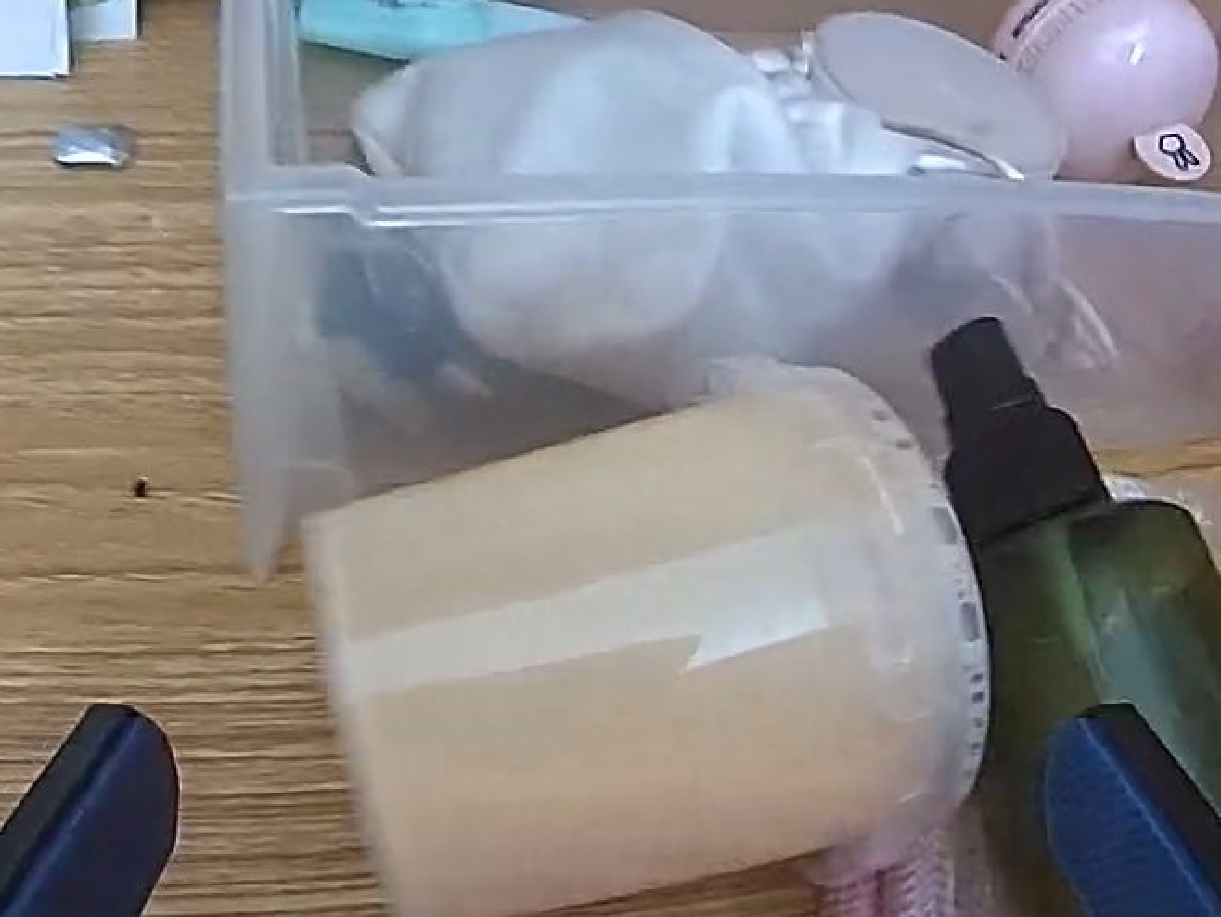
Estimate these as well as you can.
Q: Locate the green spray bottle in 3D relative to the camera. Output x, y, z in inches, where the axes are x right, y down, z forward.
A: (2.4, 1.0, 5.0)
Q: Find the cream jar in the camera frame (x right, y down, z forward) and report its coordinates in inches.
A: (0.1, 1.0, 4.5)
